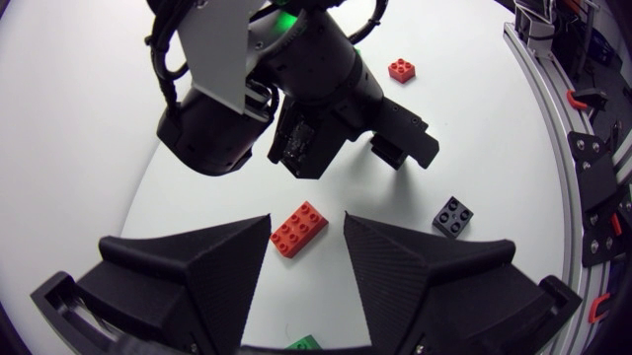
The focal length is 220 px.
Operator: What's the distance between the red oblong plastic brick at <298, 230> and the spot at pixel <410, 179>, in centimeters?
Robot: approx. 13.8 cm
Operator: What's the camera's distance to the spot at pixel <410, 179>, in centimeters?
Robot: approx. 23.6 cm
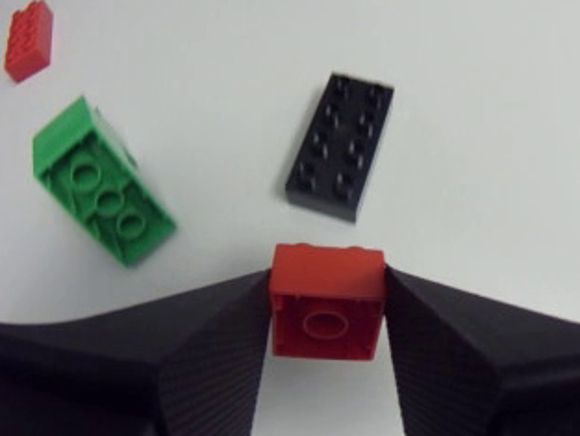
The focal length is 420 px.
Operator: What's the distance between the spot at pixel <475, 32> and the small red brick at <327, 299>, in centimeters?
Robot: approx. 18.8 cm
Operator: What's the camera's distance to the small red brick at <327, 299>, in centimeters?
Robot: approx. 11.9 cm
